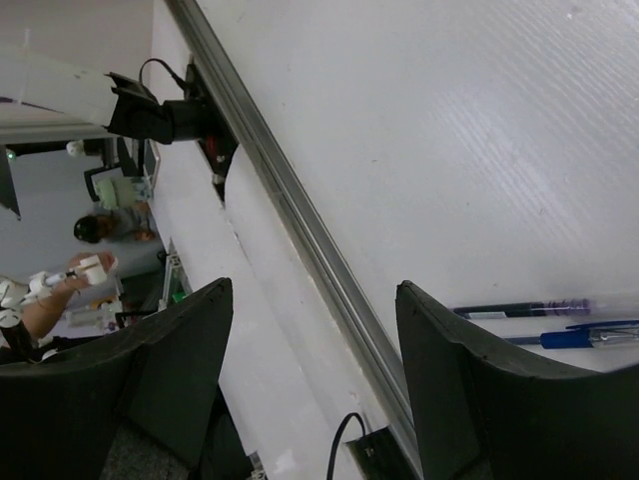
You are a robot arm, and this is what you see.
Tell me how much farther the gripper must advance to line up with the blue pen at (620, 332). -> approx. 1.6 cm
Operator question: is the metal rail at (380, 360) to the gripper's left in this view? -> nope
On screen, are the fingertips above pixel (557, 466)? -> yep
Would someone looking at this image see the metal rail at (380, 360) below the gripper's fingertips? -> yep
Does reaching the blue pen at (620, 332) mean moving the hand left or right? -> right
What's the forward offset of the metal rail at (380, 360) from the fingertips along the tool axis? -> approx. 8.2 cm
